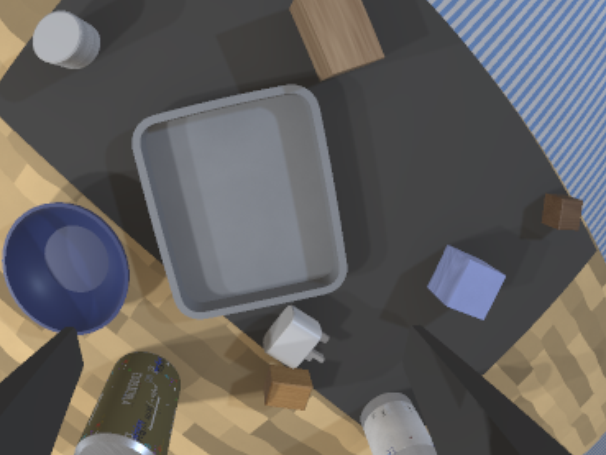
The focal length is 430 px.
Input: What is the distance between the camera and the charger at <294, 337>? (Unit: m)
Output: The camera is 0.332 meters from the charger at <294, 337>.
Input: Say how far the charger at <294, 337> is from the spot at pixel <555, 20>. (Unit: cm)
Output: Best guess: 114.5 centimeters.
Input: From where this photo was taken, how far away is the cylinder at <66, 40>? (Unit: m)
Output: 0.243 meters, roughly.
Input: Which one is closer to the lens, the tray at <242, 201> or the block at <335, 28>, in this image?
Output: I'd say the block.
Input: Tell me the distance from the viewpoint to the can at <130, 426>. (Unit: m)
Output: The depth is 0.253 meters.
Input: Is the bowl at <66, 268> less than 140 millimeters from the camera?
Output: No.
